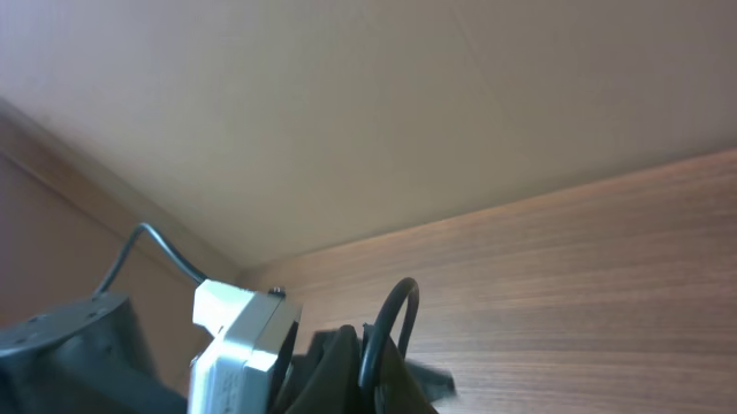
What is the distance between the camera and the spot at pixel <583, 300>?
0.399 meters
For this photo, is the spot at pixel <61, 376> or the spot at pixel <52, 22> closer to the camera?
the spot at pixel <61, 376>
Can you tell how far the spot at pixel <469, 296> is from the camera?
0.499 meters
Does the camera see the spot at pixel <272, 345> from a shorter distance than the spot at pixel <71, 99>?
yes
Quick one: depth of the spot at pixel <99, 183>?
0.834 meters
